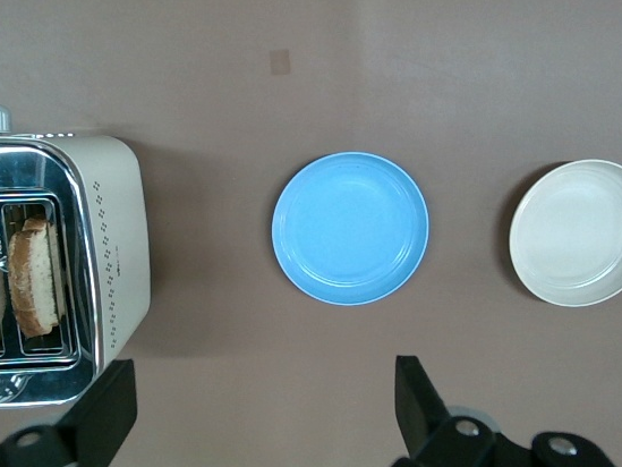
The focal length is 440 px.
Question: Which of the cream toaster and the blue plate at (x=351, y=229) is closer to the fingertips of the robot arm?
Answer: cream toaster

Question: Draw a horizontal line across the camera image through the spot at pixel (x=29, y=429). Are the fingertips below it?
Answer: no

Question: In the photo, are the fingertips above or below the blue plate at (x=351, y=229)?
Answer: below

